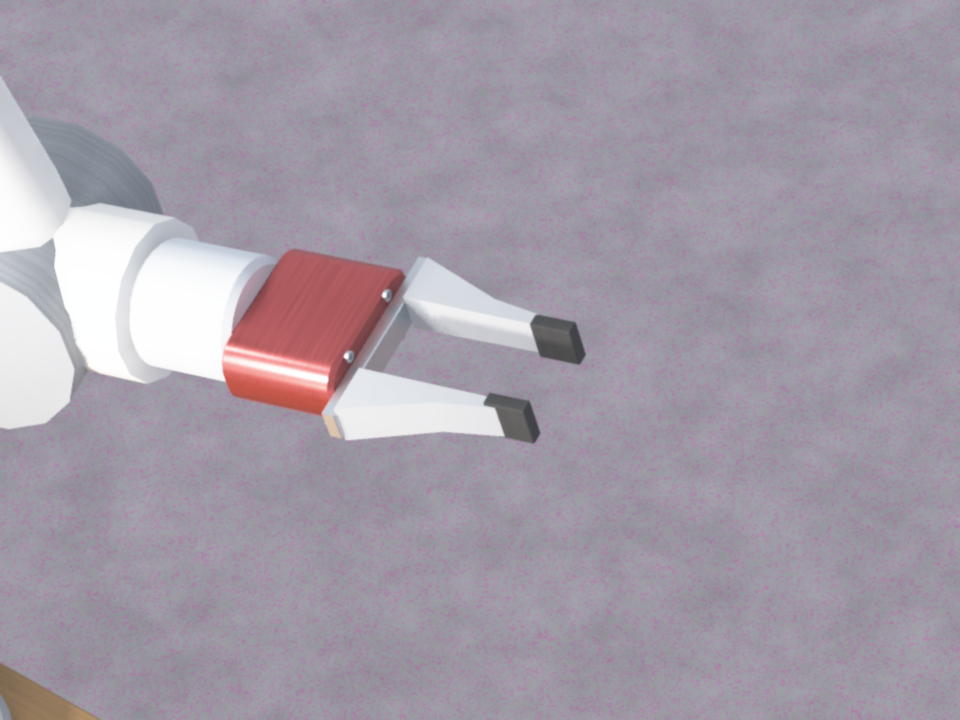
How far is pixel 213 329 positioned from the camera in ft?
5.371

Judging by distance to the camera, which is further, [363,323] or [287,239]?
[287,239]

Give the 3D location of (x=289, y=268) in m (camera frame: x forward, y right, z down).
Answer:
(1.652, -0.077, -0.037)

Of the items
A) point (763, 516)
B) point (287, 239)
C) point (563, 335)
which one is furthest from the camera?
point (287, 239)

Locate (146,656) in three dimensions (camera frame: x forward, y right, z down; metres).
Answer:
(3.249, -0.267, 0.237)

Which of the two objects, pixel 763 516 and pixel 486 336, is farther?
pixel 763 516

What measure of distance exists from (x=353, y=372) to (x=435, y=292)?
0.048 metres

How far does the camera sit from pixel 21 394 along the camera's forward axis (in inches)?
66.45

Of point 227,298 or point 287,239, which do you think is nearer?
point 227,298

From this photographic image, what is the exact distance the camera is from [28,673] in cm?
323.9

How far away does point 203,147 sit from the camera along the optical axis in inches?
145.95

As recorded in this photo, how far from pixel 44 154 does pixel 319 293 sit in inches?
5.18

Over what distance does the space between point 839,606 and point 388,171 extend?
663 mm

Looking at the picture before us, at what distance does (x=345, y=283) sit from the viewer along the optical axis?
1638 millimetres

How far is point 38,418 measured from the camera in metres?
1.694

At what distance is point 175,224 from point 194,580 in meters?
1.651

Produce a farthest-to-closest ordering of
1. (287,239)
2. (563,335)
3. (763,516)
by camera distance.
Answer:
(287,239), (763,516), (563,335)

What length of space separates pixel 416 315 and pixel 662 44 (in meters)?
2.184

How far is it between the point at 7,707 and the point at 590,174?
1.800 metres

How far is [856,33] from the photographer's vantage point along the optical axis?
12.473 ft

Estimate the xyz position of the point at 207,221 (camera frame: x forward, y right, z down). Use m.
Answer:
(3.632, -0.243, -0.124)

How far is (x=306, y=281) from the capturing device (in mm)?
1644

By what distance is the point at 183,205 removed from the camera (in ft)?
11.972
